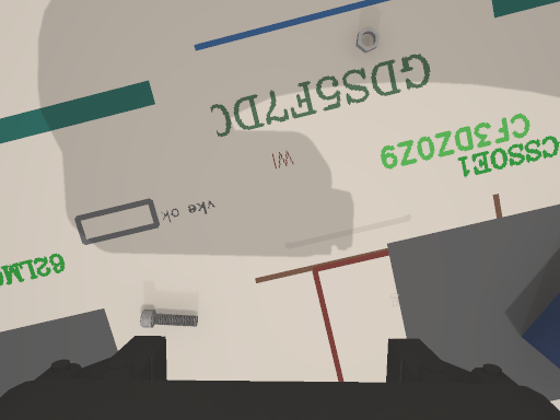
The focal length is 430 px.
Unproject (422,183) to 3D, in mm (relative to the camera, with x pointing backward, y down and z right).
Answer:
(-216, -14, 72)

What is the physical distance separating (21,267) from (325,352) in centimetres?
16.8

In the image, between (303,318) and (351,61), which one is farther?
(303,318)

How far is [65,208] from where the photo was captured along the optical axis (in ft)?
0.727

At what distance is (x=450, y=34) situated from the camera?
20.5 cm

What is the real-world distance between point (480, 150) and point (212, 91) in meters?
0.136

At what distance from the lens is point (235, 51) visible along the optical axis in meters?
0.208

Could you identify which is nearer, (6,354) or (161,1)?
(161,1)

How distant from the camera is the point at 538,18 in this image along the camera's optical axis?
203 mm

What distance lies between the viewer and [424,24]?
8.03 inches

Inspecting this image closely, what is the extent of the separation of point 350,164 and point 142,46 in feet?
0.384

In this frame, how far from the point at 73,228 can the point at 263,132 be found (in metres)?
0.110

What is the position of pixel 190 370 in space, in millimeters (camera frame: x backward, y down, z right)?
(-235, 88, -49)

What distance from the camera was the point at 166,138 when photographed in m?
0.215

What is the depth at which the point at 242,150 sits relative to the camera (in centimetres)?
21.5

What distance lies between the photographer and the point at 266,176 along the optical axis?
0.217 metres
